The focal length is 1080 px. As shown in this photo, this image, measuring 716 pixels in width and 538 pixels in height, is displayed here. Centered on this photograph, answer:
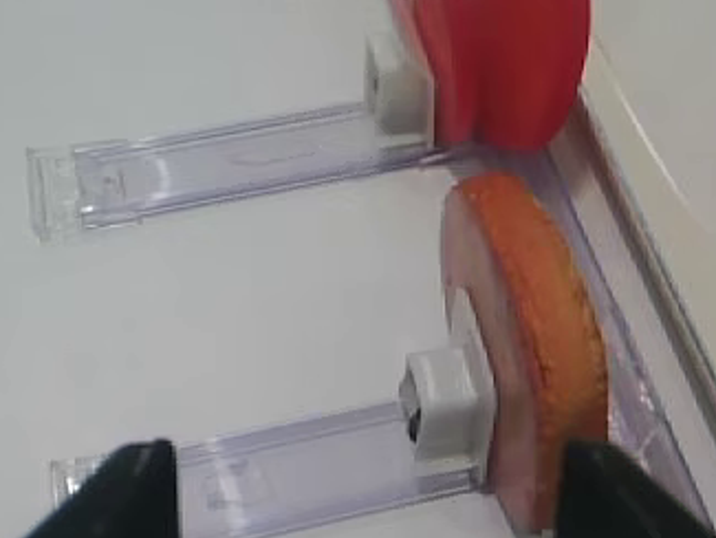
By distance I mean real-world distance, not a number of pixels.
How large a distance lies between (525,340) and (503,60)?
0.142m

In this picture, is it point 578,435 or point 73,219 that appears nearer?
point 578,435

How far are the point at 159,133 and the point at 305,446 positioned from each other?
0.464 ft

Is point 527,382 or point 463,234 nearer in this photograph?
point 527,382

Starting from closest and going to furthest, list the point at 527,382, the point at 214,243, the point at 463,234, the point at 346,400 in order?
the point at 527,382 < the point at 463,234 < the point at 346,400 < the point at 214,243

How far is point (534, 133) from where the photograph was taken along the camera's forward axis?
359 millimetres

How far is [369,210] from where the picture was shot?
0.387m

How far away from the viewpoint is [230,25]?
44.0 centimetres

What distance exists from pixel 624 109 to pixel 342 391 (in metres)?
0.162

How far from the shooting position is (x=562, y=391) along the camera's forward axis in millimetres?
248

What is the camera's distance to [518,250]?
0.257m

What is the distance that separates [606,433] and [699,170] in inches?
6.73

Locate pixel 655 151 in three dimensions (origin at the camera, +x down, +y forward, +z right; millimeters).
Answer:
(-44, 401, 111)

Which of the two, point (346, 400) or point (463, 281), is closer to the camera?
point (463, 281)

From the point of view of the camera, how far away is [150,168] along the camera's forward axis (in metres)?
0.399

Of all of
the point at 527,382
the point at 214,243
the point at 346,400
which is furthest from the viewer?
the point at 214,243

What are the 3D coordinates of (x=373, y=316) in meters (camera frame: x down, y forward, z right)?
(0.016, 0.362, 0.005)

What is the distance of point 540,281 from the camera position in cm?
25.2

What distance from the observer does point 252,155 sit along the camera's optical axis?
1.318ft

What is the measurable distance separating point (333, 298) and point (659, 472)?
0.387 feet

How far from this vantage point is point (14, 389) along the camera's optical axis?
0.349 m

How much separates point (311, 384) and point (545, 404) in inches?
4.55

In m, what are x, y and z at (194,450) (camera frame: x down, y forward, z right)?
(0.056, 0.336, -0.050)
